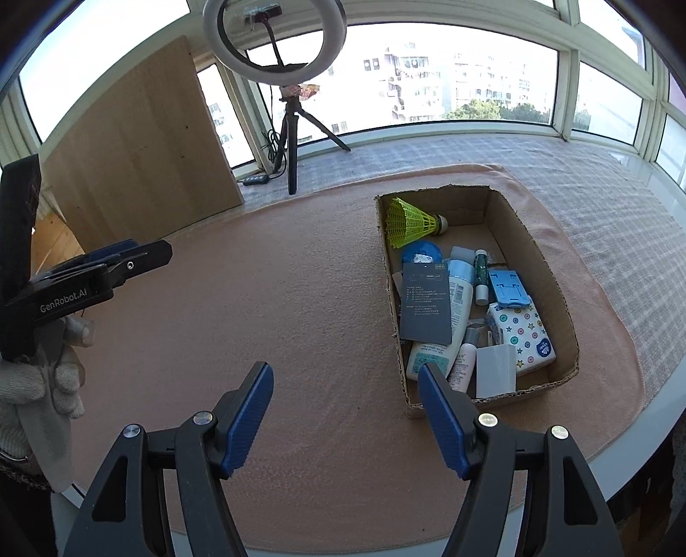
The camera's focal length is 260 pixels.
Identify the one closer to the camera: the cardboard box at (529, 243) or the point at (326, 252).
the cardboard box at (529, 243)
Relative to the camera, is the point at (478, 164) nearer than the point at (521, 380)?
no
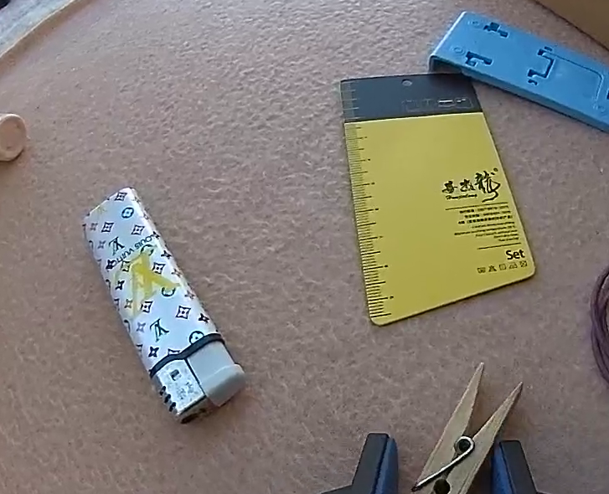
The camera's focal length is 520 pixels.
Identify the one closer to the camera: the wooden clothespin at (449, 482) or the yellow ruler card at (431, 214).
the wooden clothespin
Relative to the camera, is the blue phone stand at (532, 73) nearer than the patterned lighter at (152, 299)?
no
